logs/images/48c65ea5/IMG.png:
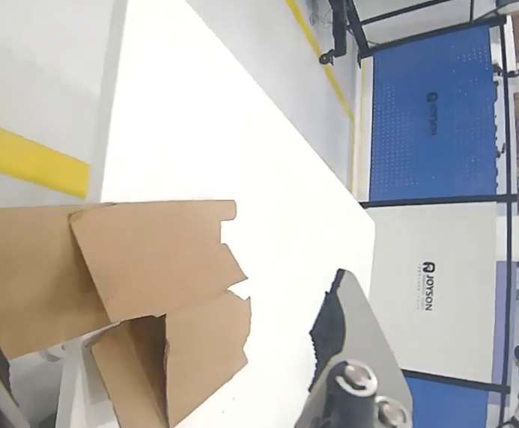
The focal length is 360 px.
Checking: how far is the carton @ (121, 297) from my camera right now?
18.5 cm
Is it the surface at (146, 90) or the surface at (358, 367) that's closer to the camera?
the surface at (358, 367)
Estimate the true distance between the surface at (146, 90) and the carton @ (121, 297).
14.4 cm
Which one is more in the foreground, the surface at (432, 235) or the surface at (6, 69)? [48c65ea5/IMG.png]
the surface at (6, 69)
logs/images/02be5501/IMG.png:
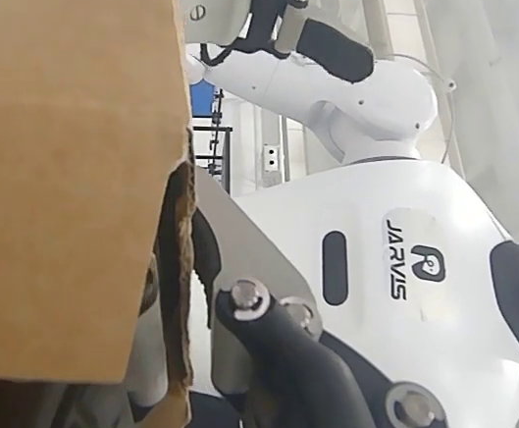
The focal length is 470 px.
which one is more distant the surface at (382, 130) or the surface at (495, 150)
the surface at (495, 150)
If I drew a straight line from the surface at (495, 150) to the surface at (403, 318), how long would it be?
503.5 cm
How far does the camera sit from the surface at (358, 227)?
45.6 cm
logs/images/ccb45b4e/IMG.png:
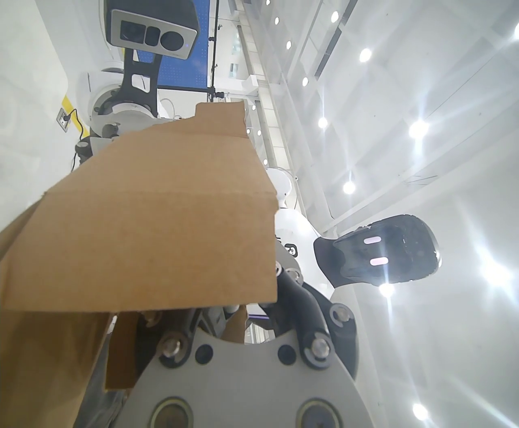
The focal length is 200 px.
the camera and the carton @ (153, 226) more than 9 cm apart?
no
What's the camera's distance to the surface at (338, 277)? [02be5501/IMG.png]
44.7 cm
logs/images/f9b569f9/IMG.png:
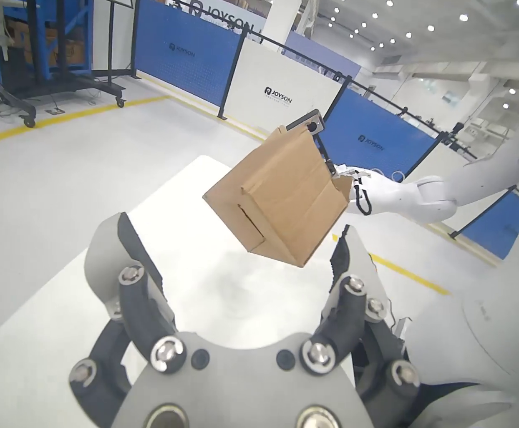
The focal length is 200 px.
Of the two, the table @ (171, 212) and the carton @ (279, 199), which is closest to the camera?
the carton
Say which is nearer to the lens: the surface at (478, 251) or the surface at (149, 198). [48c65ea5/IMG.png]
the surface at (149, 198)
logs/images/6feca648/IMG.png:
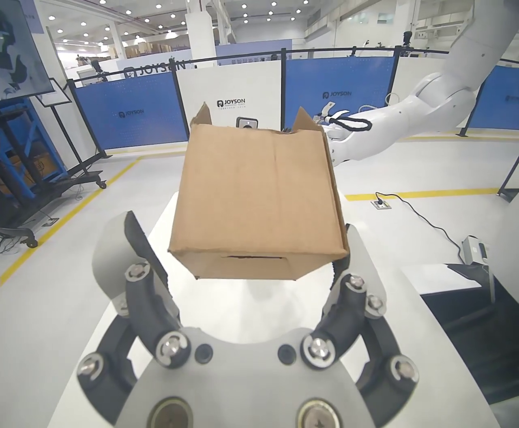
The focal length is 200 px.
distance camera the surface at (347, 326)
6.8 cm
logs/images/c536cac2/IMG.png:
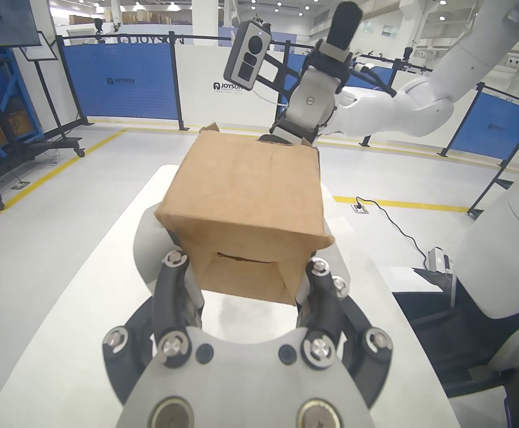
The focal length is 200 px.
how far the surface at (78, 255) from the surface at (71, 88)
304.1 cm
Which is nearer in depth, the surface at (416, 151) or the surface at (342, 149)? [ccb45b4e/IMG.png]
the surface at (416, 151)
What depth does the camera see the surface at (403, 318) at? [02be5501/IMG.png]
41.7 cm
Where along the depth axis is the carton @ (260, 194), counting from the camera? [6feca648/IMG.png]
9.2 cm
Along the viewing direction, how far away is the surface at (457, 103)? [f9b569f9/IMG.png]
421.6 cm
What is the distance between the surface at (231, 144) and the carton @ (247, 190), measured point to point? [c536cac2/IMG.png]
4.0 cm
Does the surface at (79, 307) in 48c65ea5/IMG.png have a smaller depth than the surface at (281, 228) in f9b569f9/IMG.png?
no
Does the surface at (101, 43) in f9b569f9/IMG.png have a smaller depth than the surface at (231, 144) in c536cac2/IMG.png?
no
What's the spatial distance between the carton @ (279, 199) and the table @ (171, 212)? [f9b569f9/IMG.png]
43.9 cm
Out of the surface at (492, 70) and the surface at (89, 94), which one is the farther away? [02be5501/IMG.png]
the surface at (492, 70)
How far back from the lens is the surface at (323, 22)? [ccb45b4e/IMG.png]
421.1 cm
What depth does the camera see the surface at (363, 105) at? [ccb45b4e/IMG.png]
385.0 cm
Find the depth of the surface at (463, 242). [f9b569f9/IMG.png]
340.7 cm
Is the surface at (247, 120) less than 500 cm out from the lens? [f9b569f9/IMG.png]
yes
